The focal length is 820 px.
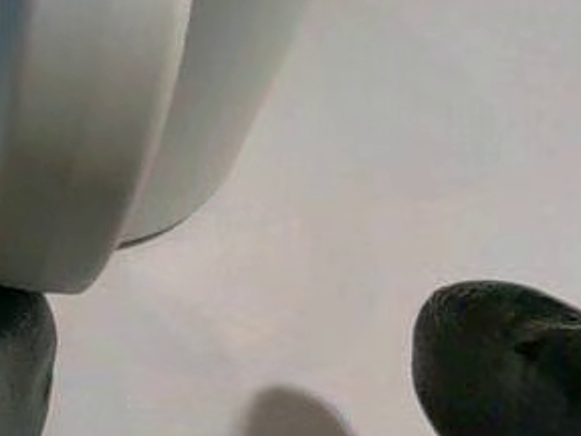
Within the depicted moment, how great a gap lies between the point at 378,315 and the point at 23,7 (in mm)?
100

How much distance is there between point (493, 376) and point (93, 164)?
48 millimetres

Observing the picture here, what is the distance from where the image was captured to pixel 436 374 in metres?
0.10

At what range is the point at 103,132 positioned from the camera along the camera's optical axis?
0.06 m

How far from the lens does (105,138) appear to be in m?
0.06

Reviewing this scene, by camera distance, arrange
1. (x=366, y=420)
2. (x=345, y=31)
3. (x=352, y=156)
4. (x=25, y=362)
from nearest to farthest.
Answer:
(x=25, y=362), (x=366, y=420), (x=352, y=156), (x=345, y=31)

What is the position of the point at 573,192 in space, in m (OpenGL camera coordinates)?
(0.066, 0.006, -0.204)

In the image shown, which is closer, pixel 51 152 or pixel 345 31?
pixel 51 152

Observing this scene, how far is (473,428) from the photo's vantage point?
0.303 feet

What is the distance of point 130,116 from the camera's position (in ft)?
0.21

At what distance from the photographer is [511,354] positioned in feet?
0.28

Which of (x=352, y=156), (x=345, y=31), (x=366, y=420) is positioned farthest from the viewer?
(x=345, y=31)

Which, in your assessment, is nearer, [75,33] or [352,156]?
[75,33]

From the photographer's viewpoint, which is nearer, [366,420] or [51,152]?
[51,152]

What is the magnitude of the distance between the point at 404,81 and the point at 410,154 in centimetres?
3.0

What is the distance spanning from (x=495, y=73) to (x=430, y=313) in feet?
0.48

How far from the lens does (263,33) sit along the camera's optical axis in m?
0.12

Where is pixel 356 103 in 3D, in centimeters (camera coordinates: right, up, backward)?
(1.4, 2.6, -19.4)

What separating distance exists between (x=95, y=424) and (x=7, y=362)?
3.7 centimetres

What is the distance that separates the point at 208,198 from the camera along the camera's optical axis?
0.488 feet

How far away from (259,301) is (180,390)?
25 mm

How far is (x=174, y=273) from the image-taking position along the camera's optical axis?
135 mm

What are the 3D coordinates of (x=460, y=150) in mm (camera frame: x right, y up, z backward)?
(39, 15, -197)
